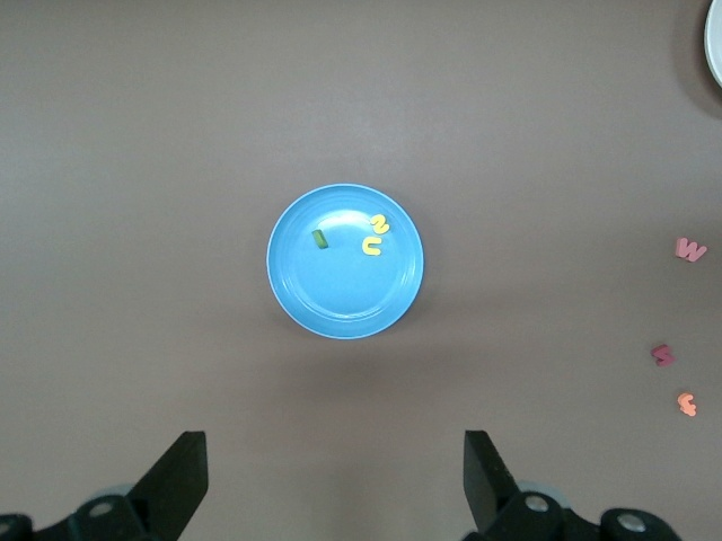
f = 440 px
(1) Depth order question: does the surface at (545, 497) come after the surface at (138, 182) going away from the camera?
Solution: No
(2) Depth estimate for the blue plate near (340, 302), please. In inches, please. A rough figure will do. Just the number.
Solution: 23
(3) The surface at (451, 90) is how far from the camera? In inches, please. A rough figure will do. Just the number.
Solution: 21
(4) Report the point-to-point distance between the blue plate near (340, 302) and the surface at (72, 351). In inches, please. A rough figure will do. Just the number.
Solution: 15
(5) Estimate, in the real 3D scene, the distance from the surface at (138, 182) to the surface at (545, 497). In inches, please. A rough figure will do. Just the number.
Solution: 24
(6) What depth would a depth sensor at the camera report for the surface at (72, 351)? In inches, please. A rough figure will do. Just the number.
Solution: 24
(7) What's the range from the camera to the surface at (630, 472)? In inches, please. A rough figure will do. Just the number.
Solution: 24
